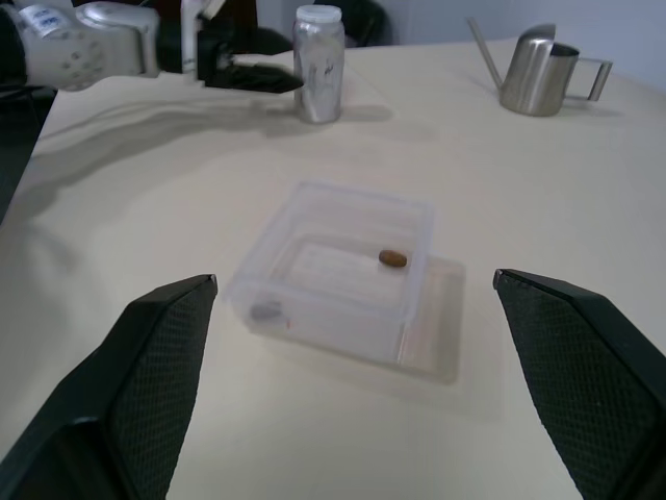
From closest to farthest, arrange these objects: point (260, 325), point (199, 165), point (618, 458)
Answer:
1. point (618, 458)
2. point (260, 325)
3. point (199, 165)

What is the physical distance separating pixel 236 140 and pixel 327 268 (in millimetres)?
226

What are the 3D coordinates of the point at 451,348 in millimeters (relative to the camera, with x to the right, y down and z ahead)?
(79, 62, 255)

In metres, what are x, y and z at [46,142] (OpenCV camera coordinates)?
(-0.304, -0.117, 0.441)

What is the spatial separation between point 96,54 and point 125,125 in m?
0.112

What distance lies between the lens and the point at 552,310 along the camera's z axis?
8.0cm

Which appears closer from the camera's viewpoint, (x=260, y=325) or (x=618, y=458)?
(x=618, y=458)

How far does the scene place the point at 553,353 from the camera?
0.258 ft

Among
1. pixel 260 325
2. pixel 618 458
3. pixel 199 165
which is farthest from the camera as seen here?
pixel 199 165

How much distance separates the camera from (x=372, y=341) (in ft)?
0.845

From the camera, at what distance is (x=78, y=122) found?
1.558 feet

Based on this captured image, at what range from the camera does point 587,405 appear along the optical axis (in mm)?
68

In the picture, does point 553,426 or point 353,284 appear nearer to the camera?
point 553,426

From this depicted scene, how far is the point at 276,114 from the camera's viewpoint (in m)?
0.510

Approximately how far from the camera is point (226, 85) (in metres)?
0.415

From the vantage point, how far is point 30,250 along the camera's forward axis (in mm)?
316

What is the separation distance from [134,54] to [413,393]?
0.387 m

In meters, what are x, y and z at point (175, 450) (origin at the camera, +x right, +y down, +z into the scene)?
(-0.028, 0.037, 0.075)

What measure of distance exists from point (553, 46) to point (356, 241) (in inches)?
15.45

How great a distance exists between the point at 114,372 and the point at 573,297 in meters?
0.080

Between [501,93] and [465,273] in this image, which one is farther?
[501,93]

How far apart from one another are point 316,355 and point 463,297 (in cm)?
11.3

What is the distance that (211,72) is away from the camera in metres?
0.398
